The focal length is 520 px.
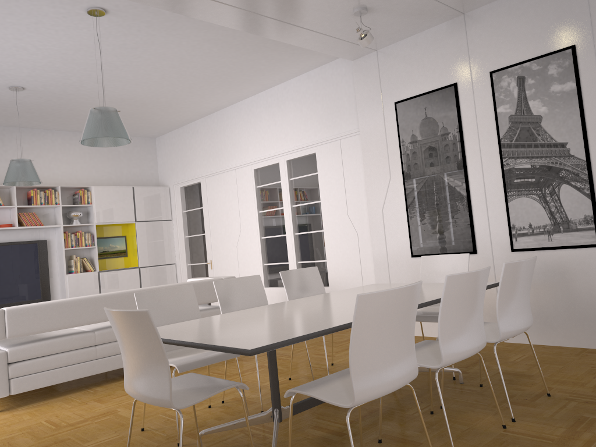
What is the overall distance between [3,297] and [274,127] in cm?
491

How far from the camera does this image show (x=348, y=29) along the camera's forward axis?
5.37 m

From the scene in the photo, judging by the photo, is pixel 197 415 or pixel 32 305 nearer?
pixel 197 415

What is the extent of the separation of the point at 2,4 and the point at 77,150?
4.83 meters

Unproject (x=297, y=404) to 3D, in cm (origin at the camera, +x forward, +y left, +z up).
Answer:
(316, 0, -117)

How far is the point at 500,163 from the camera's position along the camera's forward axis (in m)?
5.04

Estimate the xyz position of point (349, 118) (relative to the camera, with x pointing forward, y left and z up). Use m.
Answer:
(6.62, -0.66, 1.21)

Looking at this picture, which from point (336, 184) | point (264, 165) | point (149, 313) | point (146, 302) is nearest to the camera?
point (149, 313)

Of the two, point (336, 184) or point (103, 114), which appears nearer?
point (103, 114)

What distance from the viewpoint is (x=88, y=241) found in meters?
8.74

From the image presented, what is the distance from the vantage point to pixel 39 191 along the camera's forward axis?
8.32m

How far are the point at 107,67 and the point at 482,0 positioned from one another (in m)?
4.28

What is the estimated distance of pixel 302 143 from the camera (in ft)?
23.8

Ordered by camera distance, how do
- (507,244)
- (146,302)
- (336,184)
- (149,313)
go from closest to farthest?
(149,313)
(146,302)
(507,244)
(336,184)

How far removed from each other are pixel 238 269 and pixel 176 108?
110 inches

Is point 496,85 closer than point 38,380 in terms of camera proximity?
No

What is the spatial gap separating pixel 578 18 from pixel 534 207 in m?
1.69

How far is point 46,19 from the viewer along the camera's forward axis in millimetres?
4895

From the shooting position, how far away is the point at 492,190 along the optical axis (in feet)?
16.7

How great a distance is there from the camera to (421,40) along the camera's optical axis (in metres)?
5.64

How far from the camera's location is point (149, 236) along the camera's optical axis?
9482mm

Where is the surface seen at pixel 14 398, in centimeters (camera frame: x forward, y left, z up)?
(470, 258, -170)

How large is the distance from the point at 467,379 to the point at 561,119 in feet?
8.02
